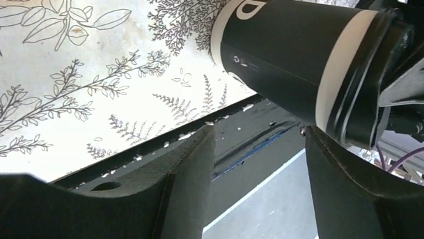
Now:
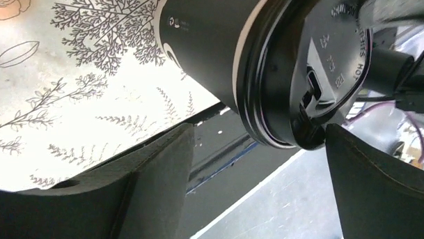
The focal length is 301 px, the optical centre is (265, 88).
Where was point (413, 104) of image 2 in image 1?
[393, 125]
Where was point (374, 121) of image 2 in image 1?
hidden
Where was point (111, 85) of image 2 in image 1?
[172, 65]
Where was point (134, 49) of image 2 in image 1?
[196, 34]
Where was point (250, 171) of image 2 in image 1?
[253, 172]
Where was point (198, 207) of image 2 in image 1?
[208, 202]
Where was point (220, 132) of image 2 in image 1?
[239, 129]
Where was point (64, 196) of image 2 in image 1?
on the gripper
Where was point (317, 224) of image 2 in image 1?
[289, 236]
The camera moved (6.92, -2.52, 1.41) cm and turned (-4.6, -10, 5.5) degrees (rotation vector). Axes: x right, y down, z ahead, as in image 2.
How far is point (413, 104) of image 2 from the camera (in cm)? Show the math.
Same point in image 1: (393, 125)
Lens distortion: small
With the camera's turn undone = (393, 125) rotated by (4.6, 10, -5.5) degrees = (462, 87)
Shift in x = 462 - 413 = 49 px
Pixels from centre = 462 - 265 = 197 px
Depth = (focal length * move right - pixels from centre * move ahead) / shift = (301 * 6.92 - 197 * 1.41) / 49 = (2082.92 - 277.77) / 49 = 1805.15 / 49 = 36.8 cm
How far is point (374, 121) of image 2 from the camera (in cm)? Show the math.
Same point in image 1: hidden, so can't triangulate
Estimated depth: about 56.8 cm
